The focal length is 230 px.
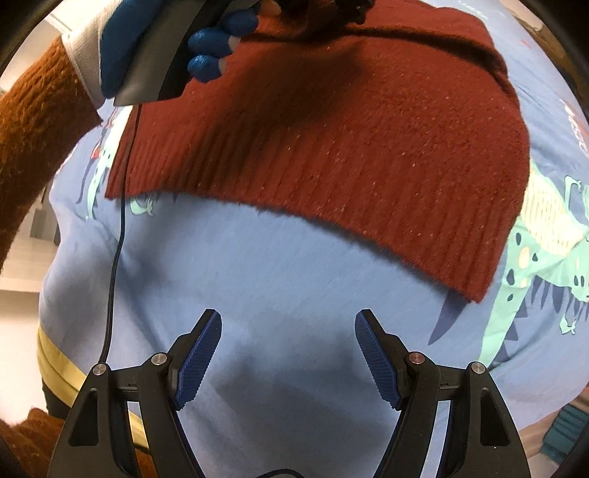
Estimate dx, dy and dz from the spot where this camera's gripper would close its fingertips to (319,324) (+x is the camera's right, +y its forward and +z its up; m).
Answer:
(0.019, 0.023, -0.014)

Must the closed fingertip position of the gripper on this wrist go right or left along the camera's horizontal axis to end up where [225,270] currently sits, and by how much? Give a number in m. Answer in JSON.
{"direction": "left", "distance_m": 0.051}

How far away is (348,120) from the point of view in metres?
0.157

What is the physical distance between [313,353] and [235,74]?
0.278 meters

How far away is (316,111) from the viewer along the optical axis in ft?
0.539

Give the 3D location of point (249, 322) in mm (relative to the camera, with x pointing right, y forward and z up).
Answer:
(-31, 160, -52)

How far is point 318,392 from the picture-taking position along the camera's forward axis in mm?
143

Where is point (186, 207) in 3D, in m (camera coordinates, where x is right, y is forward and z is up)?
(-0.091, 0.182, 0.039)

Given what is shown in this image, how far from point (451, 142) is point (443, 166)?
0.028 m

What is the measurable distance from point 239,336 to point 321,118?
7.29 inches

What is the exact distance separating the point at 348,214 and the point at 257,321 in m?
0.099

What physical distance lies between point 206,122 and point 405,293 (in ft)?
0.765

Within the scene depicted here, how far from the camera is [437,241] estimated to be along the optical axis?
5.29 inches

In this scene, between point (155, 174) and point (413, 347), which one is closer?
point (413, 347)

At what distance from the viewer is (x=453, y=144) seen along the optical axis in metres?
0.135

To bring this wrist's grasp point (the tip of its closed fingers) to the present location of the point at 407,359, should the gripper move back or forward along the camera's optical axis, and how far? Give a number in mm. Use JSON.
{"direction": "back", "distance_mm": 58}

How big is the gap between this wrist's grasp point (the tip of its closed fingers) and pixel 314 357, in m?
0.045

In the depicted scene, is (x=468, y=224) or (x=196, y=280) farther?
(x=196, y=280)

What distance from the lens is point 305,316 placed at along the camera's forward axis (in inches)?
6.10

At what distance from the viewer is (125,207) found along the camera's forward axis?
20.4 cm

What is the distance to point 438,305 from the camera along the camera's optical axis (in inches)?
5.65

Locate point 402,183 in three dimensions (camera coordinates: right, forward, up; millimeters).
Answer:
(81, 145, 49)

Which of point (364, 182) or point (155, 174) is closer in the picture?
point (364, 182)

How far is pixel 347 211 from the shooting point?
15.0cm

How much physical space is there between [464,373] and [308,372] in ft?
0.357
